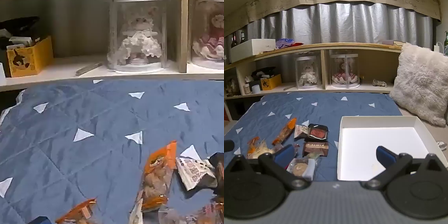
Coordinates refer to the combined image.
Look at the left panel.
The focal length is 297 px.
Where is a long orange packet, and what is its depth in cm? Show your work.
Position in the image: (157, 178)
Edges: (143, 172), (172, 177)
Size in the image = √((172 - 143)² + (177 - 172)²) = 29 px
Real size ≈ 4.4 cm
Distance from the camera = focal length · real size / size in the image = 297 · 4.4 / 29 = 45.1 cm
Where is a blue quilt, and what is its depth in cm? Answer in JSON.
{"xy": [71, 147], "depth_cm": 51.0}
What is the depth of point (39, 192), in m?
0.414
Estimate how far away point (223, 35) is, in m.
0.771
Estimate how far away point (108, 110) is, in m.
0.611
